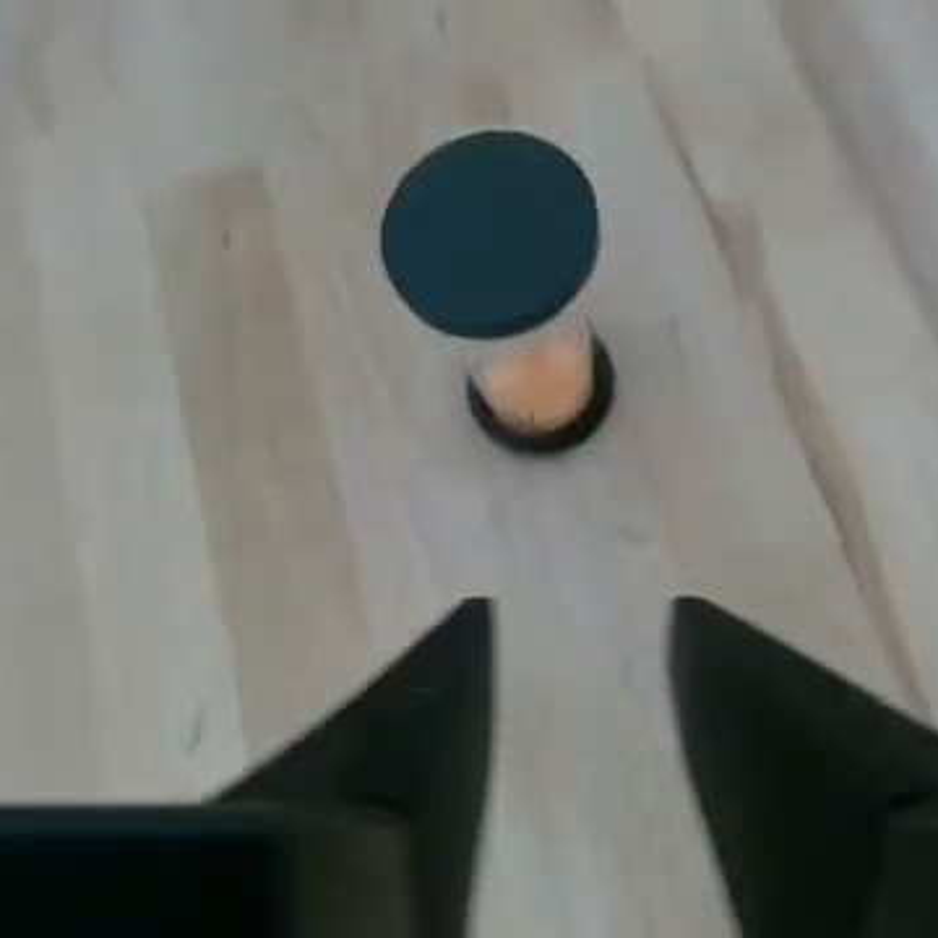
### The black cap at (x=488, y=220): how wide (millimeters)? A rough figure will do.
42 mm

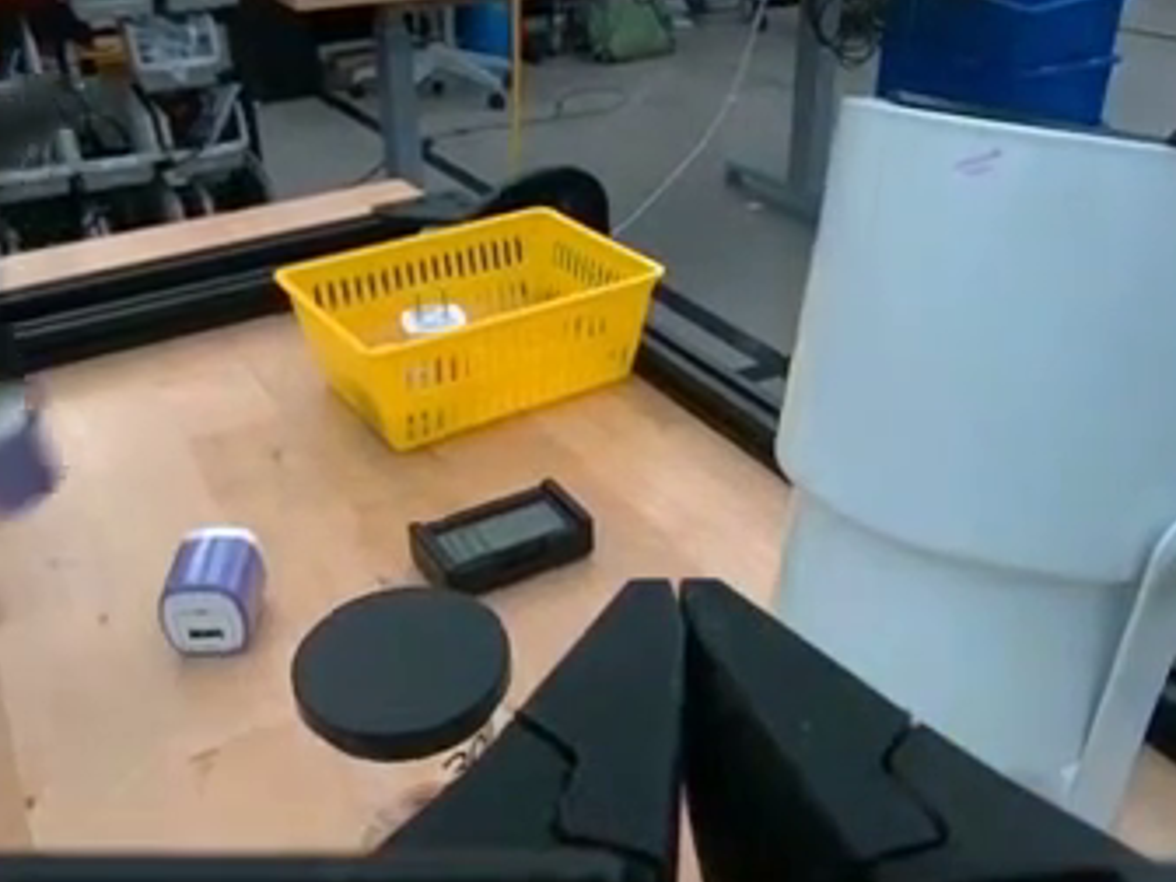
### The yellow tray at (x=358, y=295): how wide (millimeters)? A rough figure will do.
158 mm

